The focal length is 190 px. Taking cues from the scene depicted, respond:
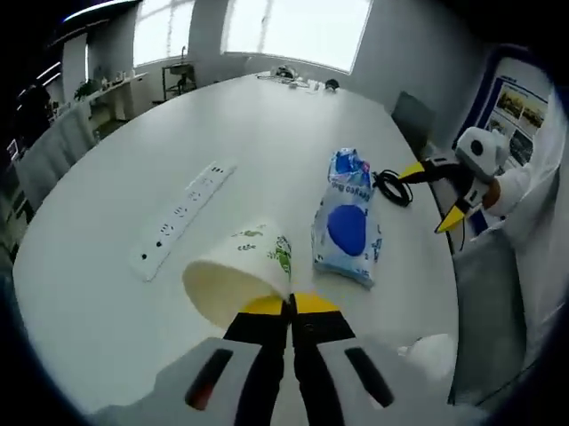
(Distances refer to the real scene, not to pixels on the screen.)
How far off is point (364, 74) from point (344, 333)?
2.373 meters

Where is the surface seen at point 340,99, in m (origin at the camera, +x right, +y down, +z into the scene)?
(0.329, -0.724, 1.039)

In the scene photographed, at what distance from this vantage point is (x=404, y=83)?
4.860 feet

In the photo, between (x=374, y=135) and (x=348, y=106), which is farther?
(x=348, y=106)

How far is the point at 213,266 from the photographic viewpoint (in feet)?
0.309

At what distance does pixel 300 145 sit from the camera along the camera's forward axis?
49.8 cm

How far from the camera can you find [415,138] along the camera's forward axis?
136.9 centimetres

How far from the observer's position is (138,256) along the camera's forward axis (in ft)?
0.714

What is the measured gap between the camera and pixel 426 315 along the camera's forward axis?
231mm

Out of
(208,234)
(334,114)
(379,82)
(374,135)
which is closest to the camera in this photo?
(208,234)

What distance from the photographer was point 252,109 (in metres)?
0.635

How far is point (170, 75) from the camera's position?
6.007 ft

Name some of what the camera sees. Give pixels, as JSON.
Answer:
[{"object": "table", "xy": [107, 293]}]

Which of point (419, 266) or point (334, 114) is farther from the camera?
point (334, 114)

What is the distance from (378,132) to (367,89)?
151.6cm

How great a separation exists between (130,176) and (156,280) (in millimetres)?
281

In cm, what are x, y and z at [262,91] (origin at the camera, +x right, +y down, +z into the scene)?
(-14.4, -63.2, 84.6)

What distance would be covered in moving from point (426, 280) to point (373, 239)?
5.98 inches
